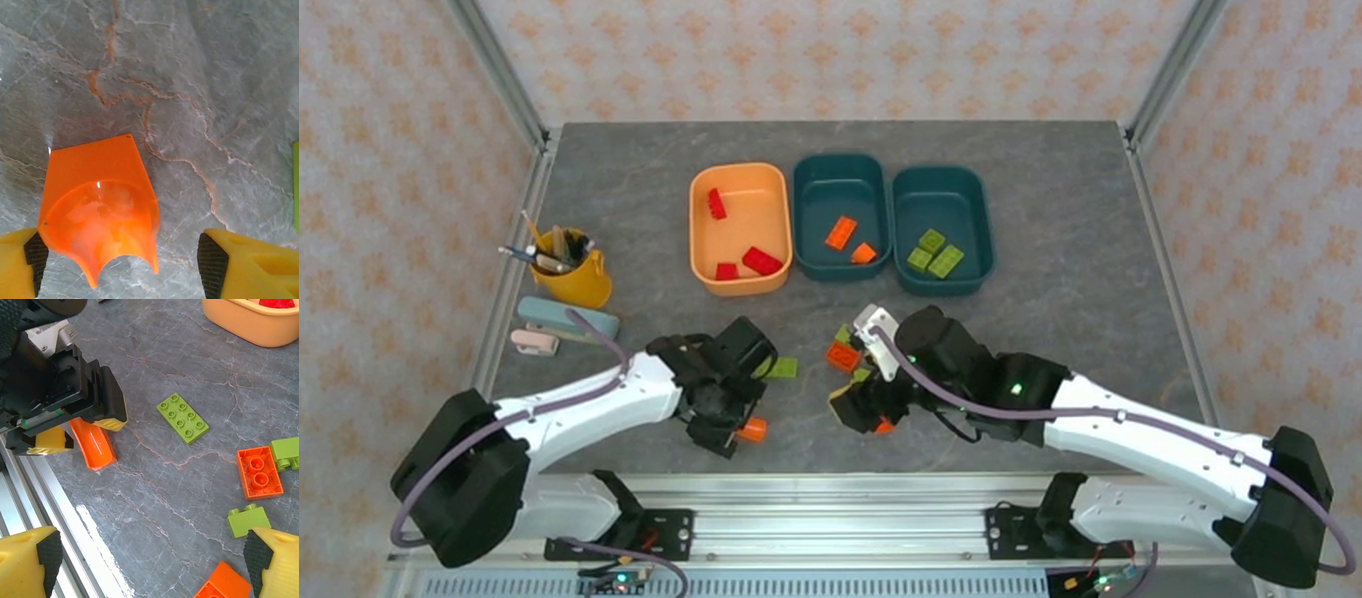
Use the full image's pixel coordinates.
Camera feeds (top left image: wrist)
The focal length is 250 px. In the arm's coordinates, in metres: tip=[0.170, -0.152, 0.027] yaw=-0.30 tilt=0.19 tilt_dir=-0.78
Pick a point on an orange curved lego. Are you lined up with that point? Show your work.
Orange curved lego: at (100, 210)
Spot straight below the gripper: (121, 236)
Offset right in the image ≈ -0.007 m
Offset up in the image ≈ 0.018 m
Image right, in the arm's axes = (cos(yaw), sin(yaw)) = (cos(-0.30), sin(-0.30)) = (0.955, -0.296)
Image up, in the arm's axes = (-sin(yaw), cos(yaw)) = (0.296, 0.955)
Move = offset right · image right + offset up · image up = -0.007 · (0.955, -0.296) + 0.018 · (0.296, 0.955) = (-0.001, 0.019) m
New position = tip + move = (0.170, -0.152) + (-0.001, 0.019) = (0.169, -0.133) m
Distance to move = √((-0.001)² + 0.019²) = 0.019 m
Lined up (within 0.02 m)? 0.019 < 0.02, so yes
